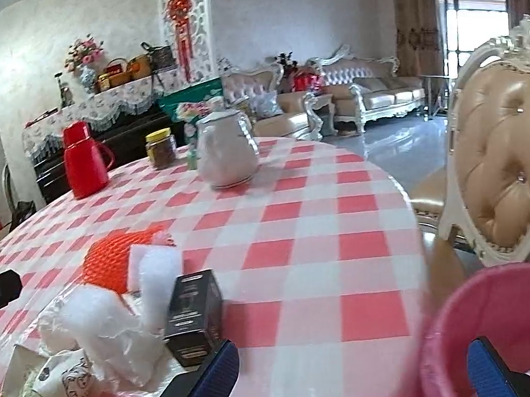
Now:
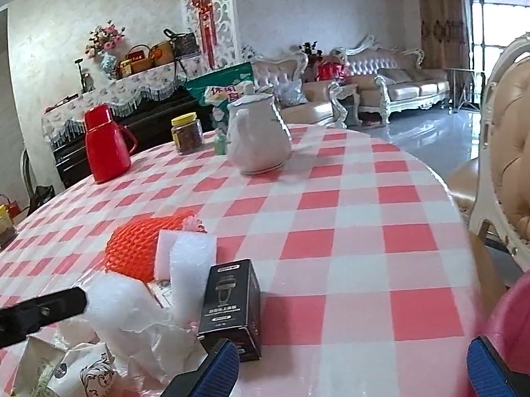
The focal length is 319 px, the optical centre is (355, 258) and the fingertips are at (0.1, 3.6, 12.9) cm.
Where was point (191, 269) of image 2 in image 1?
[158, 279]
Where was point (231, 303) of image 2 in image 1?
[193, 310]
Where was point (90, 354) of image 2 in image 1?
[70, 359]
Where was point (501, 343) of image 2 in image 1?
[445, 341]
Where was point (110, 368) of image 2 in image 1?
[89, 371]
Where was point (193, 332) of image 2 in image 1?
[161, 337]
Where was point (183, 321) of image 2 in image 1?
[152, 327]
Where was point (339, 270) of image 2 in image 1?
[297, 278]
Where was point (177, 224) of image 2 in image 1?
[147, 239]
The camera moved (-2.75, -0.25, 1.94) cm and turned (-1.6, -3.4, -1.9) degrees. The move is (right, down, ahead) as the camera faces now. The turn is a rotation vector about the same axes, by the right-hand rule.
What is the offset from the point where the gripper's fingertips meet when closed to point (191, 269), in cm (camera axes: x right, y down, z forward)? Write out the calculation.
Same point in image 1: (158, 279)
Lens distortion: too large to triangulate
Estimated depth: about 22.4 cm
Right of the camera: about -12.7 cm
Down from the camera: about 0.8 cm
From the fingertips = (right, down, depth) - fingertips = (-12.7, 0.8, 22.4) - (0.1, 3.6, 12.9) = (-12.8, -2.8, 9.5) cm
Between the fingers? no
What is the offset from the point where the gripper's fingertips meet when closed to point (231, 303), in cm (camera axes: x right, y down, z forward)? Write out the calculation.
Same point in image 1: (193, 310)
Lens distortion: too large to triangulate
Estimated depth: about 22.5 cm
Right of the camera: about -9.3 cm
Down from the camera: about 3.4 cm
From the fingertips = (right, down, depth) - fingertips = (-9.3, 3.4, 22.5) - (0.1, 3.6, 12.9) = (-9.4, -0.2, 9.6) cm
Between the fingers? no
